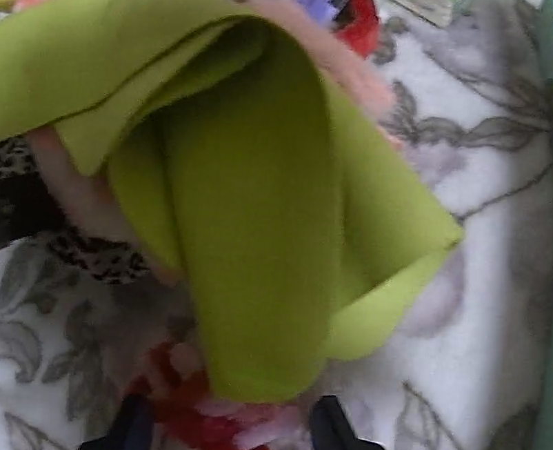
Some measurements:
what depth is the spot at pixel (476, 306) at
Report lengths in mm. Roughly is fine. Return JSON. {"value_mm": 130}
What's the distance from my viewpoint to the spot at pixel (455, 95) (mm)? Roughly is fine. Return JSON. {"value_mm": 157}
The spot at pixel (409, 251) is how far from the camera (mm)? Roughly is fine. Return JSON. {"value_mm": 73}
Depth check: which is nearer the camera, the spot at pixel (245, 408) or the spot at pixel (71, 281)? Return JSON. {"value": "spot at pixel (245, 408)"}
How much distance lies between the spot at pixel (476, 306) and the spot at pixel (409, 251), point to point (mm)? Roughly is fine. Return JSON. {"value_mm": 75}
